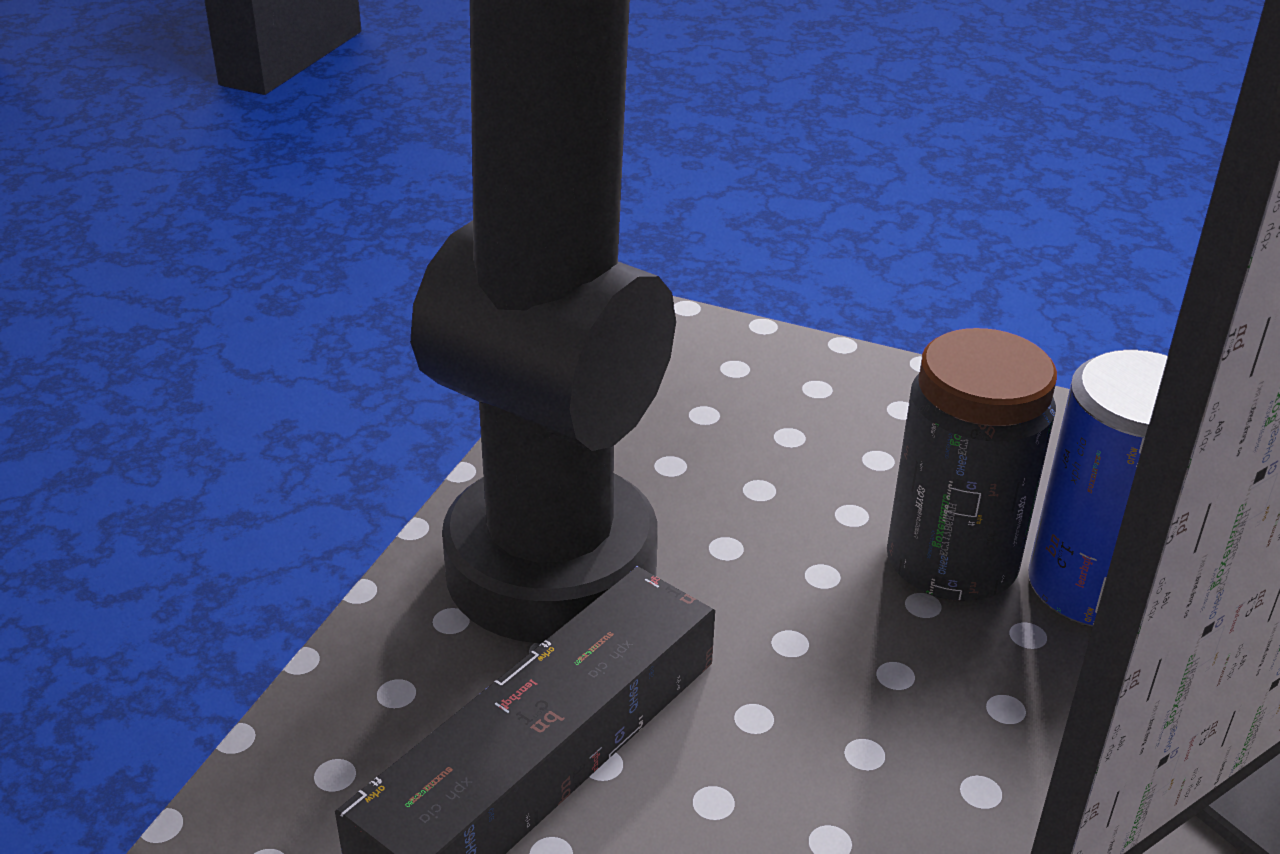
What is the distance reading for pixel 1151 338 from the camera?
2156 mm

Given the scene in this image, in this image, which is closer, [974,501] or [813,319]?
[974,501]

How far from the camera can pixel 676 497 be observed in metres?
0.785

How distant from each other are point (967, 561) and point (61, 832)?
106.9cm

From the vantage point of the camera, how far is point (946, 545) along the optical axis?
2.293 feet

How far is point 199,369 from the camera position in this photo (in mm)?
2057

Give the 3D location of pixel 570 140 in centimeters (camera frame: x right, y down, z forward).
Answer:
(-2.7, -11.0, 57.0)

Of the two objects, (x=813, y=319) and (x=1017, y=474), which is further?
(x=813, y=319)

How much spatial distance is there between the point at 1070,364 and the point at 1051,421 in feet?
4.894

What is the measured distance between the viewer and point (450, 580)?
70.8 centimetres

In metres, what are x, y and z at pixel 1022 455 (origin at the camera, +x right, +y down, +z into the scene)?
(0.172, 0.013, 0.667)

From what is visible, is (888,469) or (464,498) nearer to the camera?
(464,498)

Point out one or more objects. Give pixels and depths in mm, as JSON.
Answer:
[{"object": "jar", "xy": [971, 463], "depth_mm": 668}]

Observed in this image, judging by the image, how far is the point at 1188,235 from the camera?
94.62 inches

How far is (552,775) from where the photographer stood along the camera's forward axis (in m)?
0.606

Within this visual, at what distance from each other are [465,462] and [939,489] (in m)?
0.264

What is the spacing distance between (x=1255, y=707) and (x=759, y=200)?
80.48 inches

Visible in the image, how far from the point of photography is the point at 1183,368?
34.4cm
